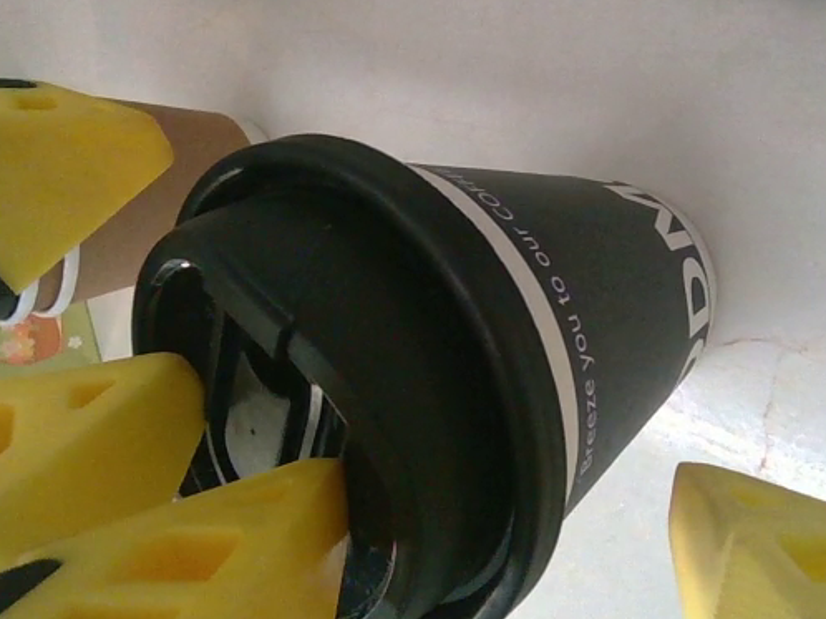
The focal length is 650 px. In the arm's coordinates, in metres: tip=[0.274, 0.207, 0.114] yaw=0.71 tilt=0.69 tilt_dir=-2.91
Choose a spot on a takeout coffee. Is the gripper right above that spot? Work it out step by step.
Takeout coffee: at (606, 294)
Where the gripper would land: (512, 493)
Gap right in the picture ≈ 0.000 m
Gap up in the picture ≈ 0.024 m
Picture right, in the arm's axes = (cos(yaw), sin(yaw)) = (cos(0.71), sin(0.71)) = (0.758, 0.652)
Picture up, in the arm's axes = (-sin(yaw), cos(yaw)) = (-0.652, 0.758)
Move = gap right × picture right + gap up × picture up = 0.000 × (0.758, 0.652) + 0.024 × (-0.652, 0.758) = (-0.016, 0.018) m
Target = tip + move = (0.274, 0.207) + (-0.016, 0.018) = (0.258, 0.225) m
Length of the move = √((-0.016)² + 0.018²) = 0.024 m
Lined up (within 0.02 m)? 0.024 ≥ 0.02, so no
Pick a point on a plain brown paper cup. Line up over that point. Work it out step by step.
Plain brown paper cup: at (191, 135)
Where the gripper would land: (512, 493)
Gap right in the picture ≈ -0.192 m
Gap up in the picture ≈ 0.053 m
Picture right, in the arm's axes = (cos(yaw), sin(yaw)) = (cos(0.71), sin(0.71)) = (0.758, 0.652)
Picture up, in the arm's axes = (-sin(yaw), cos(yaw)) = (-0.652, 0.758)
Move = gap right × picture right + gap up × picture up = -0.192 × (0.758, 0.652) + 0.053 × (-0.652, 0.758) = (-0.180, -0.085) m
Target = tip + move = (0.274, 0.207) + (-0.180, -0.085) = (0.094, 0.122) m
Length of the move = √((-0.180)² + (-0.085)²) = 0.199 m
Already lined up (within 0.02 m)? 0.199 ≥ 0.02, so no
